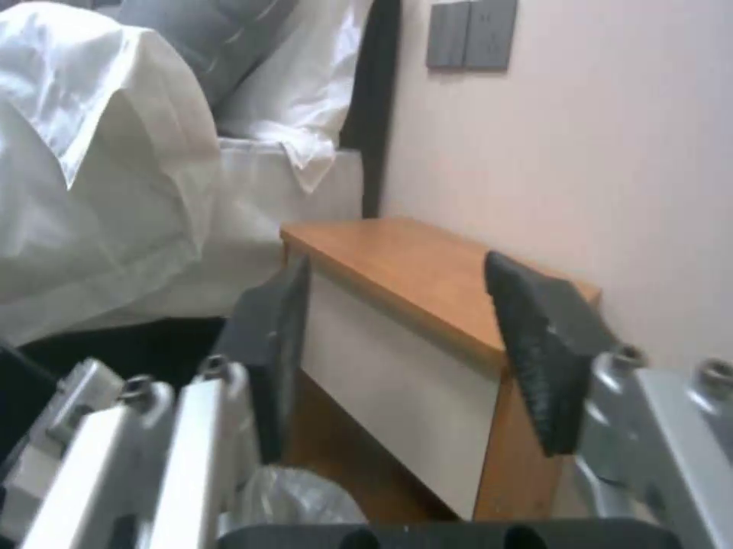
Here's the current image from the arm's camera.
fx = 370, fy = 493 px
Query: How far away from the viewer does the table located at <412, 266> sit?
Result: About 54.0 cm
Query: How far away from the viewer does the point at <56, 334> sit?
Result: About 33.9 cm
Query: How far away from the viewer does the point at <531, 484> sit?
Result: About 50.1 cm
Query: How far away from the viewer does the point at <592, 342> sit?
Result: About 8.4 cm
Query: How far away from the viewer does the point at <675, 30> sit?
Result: About 49.0 cm
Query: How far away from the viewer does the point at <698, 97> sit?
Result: About 48.2 cm
